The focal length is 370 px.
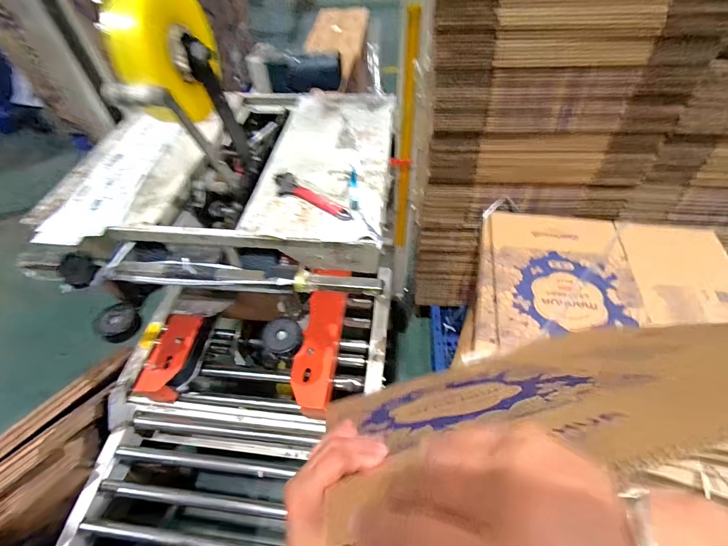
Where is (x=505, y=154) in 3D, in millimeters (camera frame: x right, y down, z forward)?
(379, -316, 980)

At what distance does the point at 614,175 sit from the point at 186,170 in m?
1.06

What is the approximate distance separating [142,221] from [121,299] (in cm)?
16.7

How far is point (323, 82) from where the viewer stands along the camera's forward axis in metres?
1.00

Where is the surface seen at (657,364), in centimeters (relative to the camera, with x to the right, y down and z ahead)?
(32.8, 10.2, 40.9)

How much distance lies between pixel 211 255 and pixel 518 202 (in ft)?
2.78

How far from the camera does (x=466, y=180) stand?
104.0 centimetres

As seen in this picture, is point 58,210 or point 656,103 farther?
point 656,103

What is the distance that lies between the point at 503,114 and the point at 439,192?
10.21 inches

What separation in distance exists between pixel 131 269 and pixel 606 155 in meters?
1.13

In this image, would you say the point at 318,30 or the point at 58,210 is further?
the point at 318,30

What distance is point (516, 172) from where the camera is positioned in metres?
1.01

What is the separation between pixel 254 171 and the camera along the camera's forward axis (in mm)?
791

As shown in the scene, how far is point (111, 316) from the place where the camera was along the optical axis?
2.374ft

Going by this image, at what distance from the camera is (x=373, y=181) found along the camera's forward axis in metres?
0.74

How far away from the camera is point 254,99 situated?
1.02 metres

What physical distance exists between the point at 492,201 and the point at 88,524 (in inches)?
50.11

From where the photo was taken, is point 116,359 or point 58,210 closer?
point 58,210

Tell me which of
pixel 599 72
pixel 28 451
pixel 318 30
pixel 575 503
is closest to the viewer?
pixel 575 503

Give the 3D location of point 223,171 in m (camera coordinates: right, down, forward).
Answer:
(-0.270, -0.194, 0.703)

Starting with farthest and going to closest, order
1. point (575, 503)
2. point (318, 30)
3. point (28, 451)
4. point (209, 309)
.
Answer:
point (318, 30)
point (28, 451)
point (209, 309)
point (575, 503)

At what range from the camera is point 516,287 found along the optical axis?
0.90 m

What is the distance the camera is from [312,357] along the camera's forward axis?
0.90 m
